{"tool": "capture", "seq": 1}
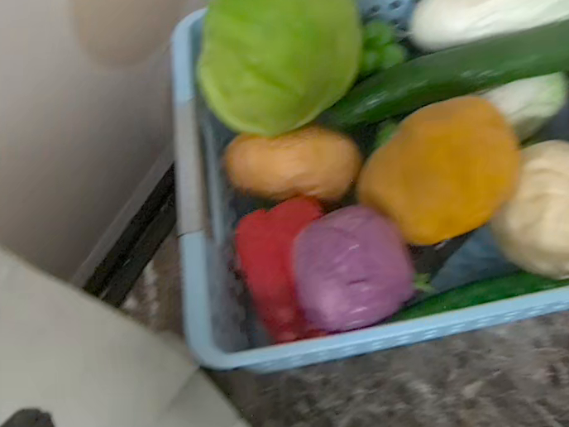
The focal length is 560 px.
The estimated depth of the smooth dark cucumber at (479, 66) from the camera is 31 centimetres.
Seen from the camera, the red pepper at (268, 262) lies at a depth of 31 centimetres.
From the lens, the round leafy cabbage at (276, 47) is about 27 centimetres away.
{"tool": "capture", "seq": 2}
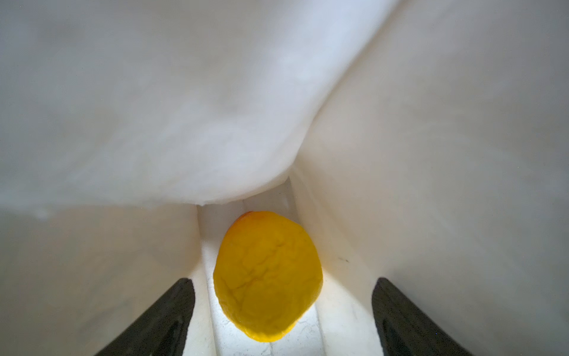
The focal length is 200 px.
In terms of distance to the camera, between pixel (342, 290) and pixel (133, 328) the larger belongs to pixel (342, 290).
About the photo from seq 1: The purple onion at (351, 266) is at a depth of 25 centimetres.
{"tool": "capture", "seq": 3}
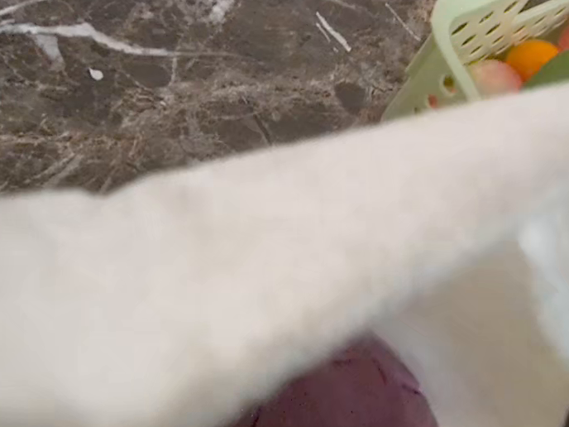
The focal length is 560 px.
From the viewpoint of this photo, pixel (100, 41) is 26 centimetres away.
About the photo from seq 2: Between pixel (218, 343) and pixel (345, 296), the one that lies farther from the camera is pixel (218, 343).
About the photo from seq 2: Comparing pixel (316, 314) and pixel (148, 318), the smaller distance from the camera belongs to pixel (148, 318).
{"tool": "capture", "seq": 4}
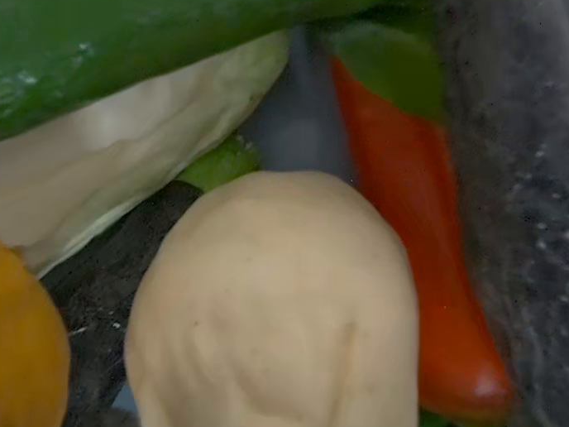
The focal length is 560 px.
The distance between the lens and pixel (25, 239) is 13 centimetres.
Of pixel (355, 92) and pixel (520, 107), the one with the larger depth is pixel (355, 92).
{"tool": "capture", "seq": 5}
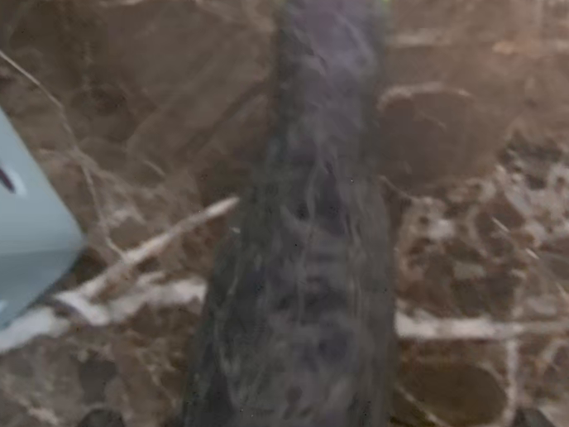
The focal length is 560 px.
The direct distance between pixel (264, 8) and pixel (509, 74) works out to 6 centimetres.
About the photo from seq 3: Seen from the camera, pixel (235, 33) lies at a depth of 27 centimetres.
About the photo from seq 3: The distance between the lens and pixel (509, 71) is 26 centimetres.
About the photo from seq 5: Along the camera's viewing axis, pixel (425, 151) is 12 centimetres out.
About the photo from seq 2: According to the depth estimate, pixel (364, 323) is 12 centimetres from the camera.
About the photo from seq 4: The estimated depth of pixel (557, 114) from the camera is 10 centimetres.
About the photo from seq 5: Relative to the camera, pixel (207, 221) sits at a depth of 12 centimetres.
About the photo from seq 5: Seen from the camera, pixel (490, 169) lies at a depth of 12 centimetres.
